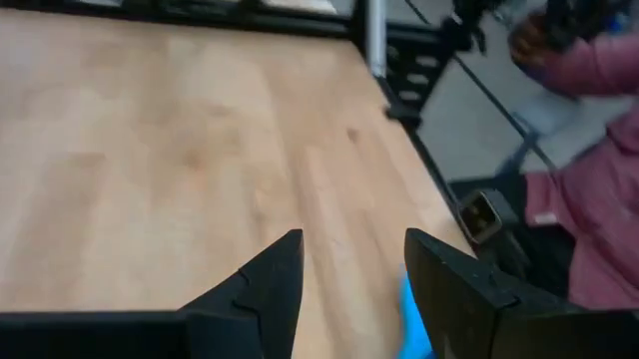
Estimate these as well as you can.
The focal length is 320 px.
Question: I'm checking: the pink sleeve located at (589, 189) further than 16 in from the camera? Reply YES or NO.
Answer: YES

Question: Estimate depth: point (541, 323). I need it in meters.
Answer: 0.048 m

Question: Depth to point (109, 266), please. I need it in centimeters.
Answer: 26.1 cm

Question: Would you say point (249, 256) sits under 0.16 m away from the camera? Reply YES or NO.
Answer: NO

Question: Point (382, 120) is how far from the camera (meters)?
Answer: 0.473 m

